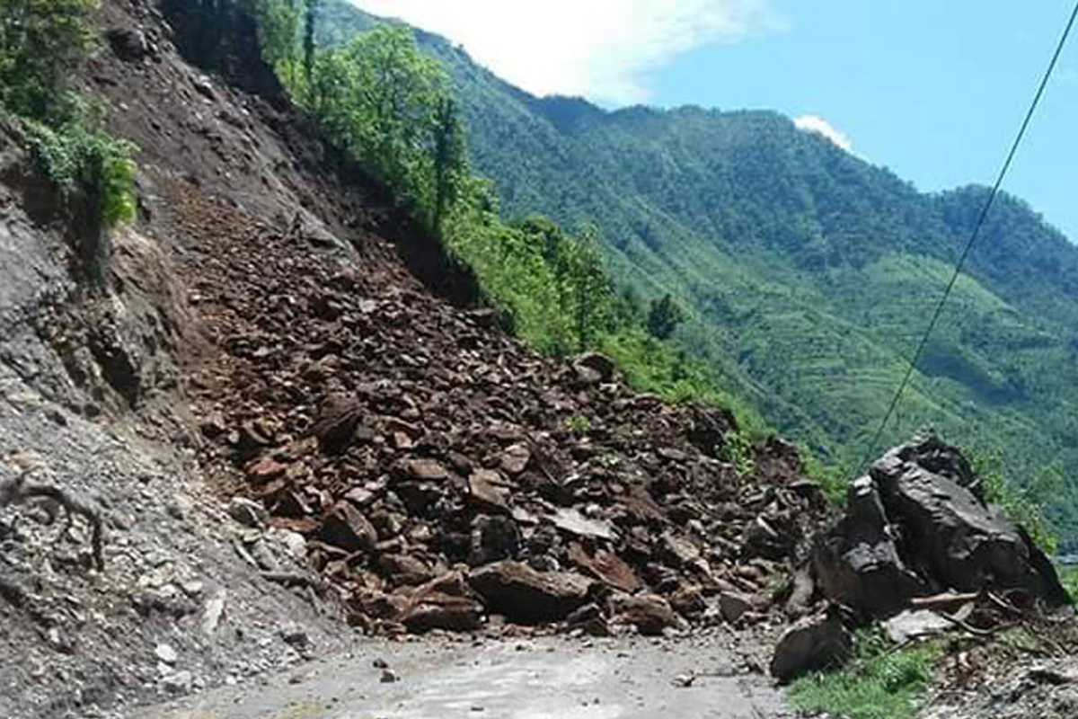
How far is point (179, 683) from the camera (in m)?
14.406
